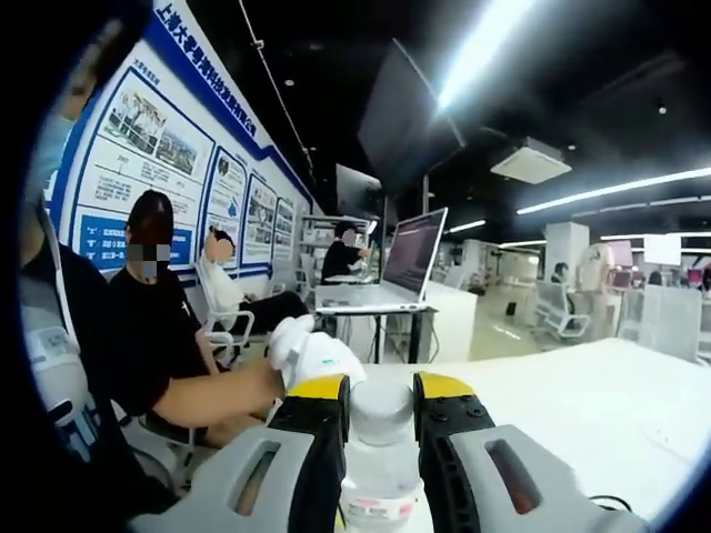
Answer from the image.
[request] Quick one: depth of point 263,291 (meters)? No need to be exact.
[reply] 3.0 m.
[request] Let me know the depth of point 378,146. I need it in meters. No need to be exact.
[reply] 0.8 m.
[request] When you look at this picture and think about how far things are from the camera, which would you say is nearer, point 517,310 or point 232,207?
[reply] Point 232,207.
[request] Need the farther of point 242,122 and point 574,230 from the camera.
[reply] Point 574,230.
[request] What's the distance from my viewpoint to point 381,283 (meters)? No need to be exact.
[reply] 0.8 m.
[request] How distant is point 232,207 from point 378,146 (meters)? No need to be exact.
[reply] 1.8 m.
